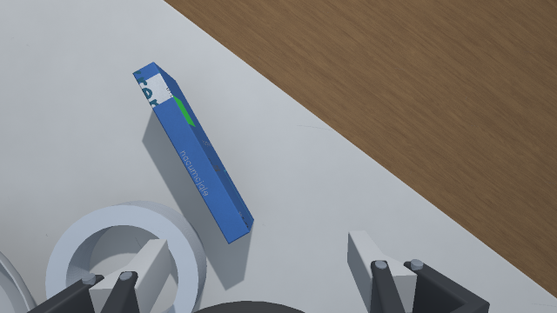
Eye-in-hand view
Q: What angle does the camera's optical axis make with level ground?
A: 88°
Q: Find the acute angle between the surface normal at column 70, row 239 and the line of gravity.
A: 0°
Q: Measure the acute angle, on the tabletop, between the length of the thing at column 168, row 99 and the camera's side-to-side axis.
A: 60°
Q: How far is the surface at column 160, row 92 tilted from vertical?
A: 90°
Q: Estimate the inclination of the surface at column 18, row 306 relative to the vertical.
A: 68°
